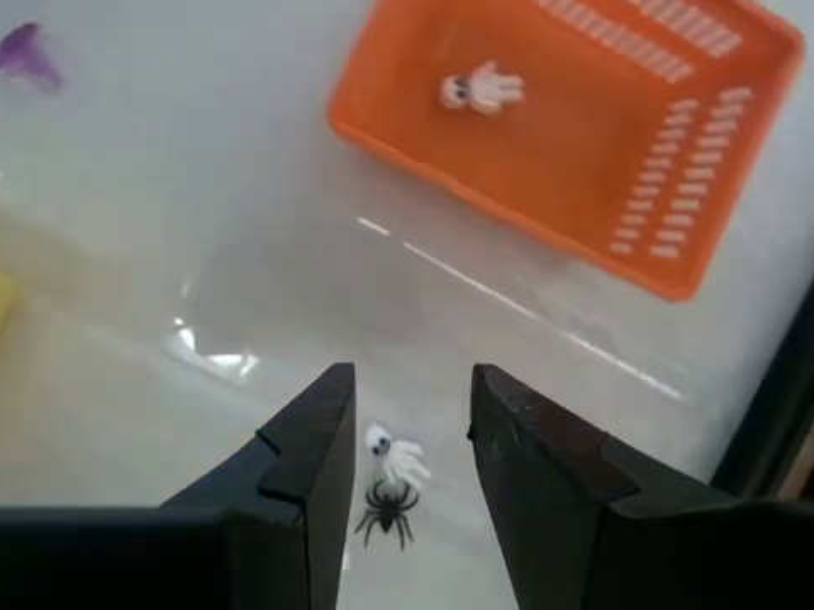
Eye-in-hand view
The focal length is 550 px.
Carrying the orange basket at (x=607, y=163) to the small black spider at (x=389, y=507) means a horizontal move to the left in the frame.
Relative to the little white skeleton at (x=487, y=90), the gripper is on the left.
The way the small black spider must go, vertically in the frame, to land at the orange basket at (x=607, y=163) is up.
